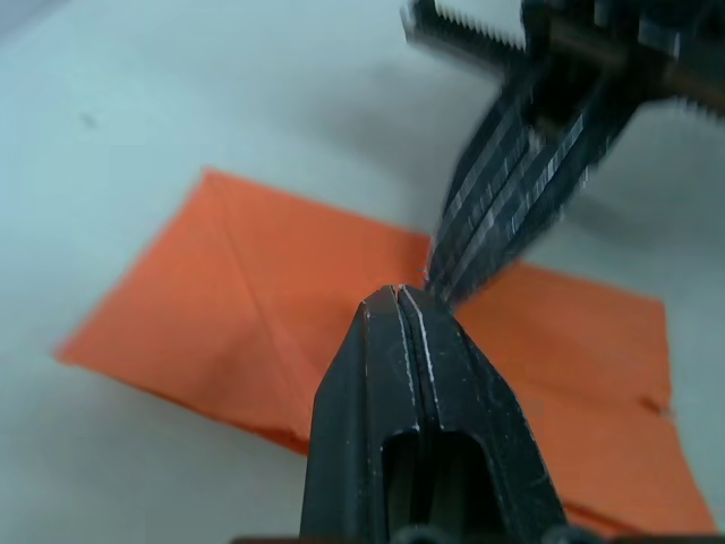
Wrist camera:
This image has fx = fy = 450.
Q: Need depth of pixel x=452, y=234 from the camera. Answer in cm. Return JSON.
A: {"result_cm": 12.1}
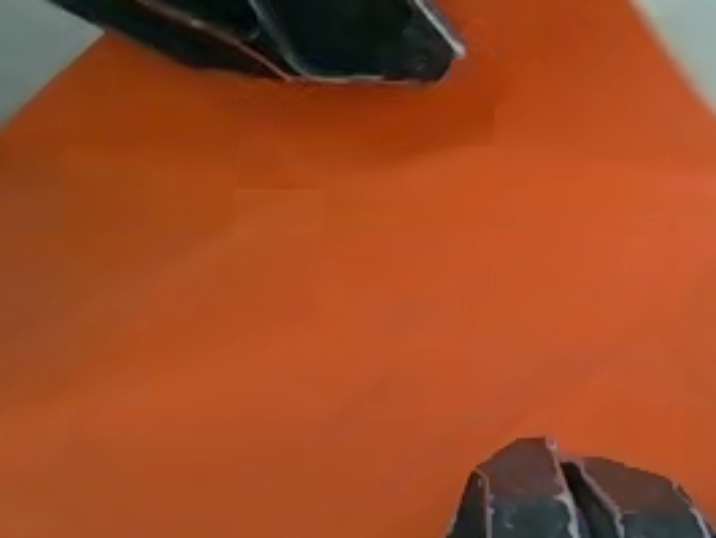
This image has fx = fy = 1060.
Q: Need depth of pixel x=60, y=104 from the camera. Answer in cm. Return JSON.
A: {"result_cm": 14.1}
